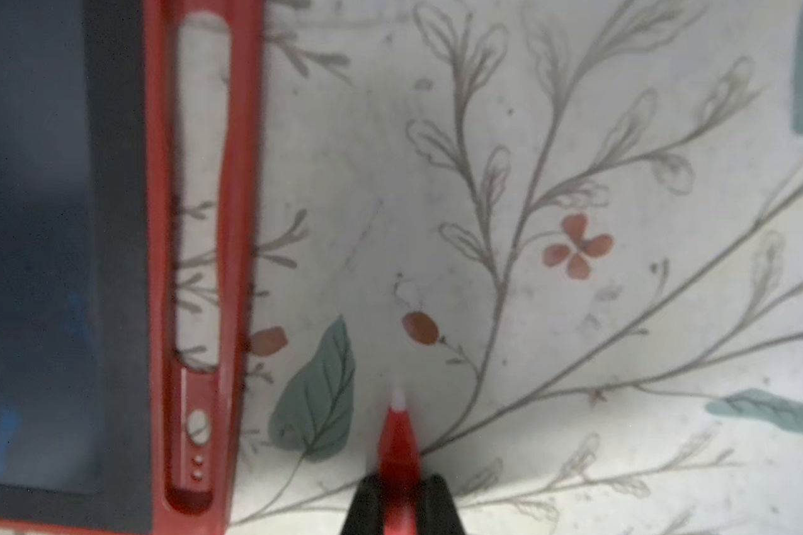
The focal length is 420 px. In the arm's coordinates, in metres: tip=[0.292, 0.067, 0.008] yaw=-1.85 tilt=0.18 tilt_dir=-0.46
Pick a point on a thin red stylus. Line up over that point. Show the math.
Thin red stylus: pixel (398, 469)
Where the gripper would land: (411, 500)
Offset right in the image ≈ -0.002 m
Offset up in the image ≈ 0.009 m
Image right, in the arm's axes = (cos(yaw), sin(yaw)) = (cos(-1.85), sin(-1.85)) = (-0.276, -0.961)
Image up, in the arm's axes = (-sin(yaw), cos(yaw)) = (0.961, -0.276)
Move = offset right · image right + offset up · image up = -0.002 · (-0.276, -0.961) + 0.009 · (0.961, -0.276) = (0.009, -0.001) m
Goal = tip + move = (0.292, 0.067) + (0.009, -0.001) = (0.301, 0.066) m
Distance to move = √(0.009² + (-0.001)²) = 0.009 m
Lined up before the move (within 0.02 m)? 0.009 < 0.02, so yes
